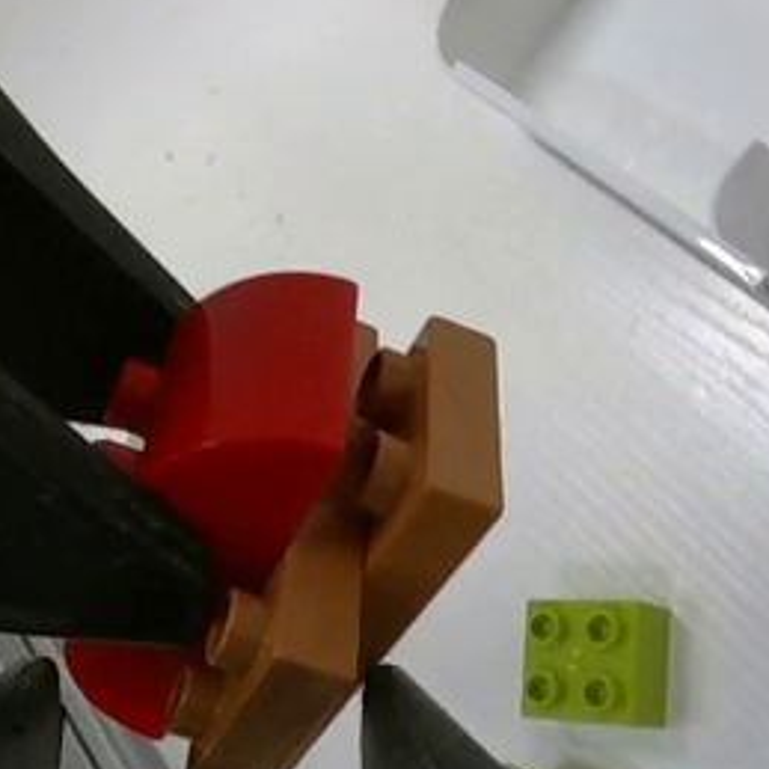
Input: The yellow-green lego at pixel column 592, row 651 — how wide is it in reality (cm)? Tell me briefly.
Output: Looks like 3.5 centimetres.
Input: Along the viewing direction, how far away is the yellow-green lego at pixel column 592, row 651 (cm)? Tell me briefly.
Output: 29.5 centimetres, roughly.
